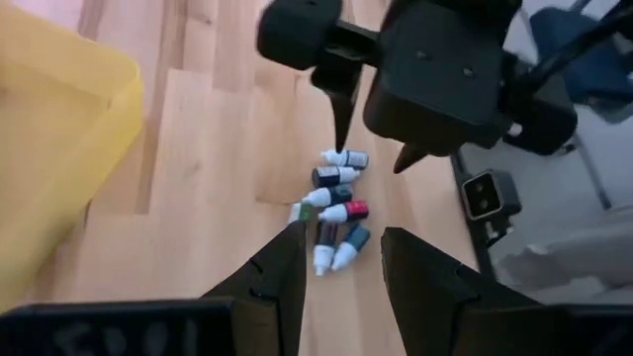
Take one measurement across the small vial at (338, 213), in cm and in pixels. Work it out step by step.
True span ≈ 4.7 cm
Edges: (318, 217), (367, 208)
Span in pixels = √((367 - 318)² + (217 - 208)²) = 50 px
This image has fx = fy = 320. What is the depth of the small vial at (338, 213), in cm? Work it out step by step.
Depth = focal length · true span / span in pixels = 320 · 4.7 / 50 = 30.1 cm
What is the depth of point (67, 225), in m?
0.241
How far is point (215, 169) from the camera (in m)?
0.297
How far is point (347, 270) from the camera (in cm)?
29.5
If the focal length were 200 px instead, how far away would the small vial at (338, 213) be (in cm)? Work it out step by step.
Depth = focal length · true span / span in pixels = 200 · 4.7 / 50 = 18.8 cm
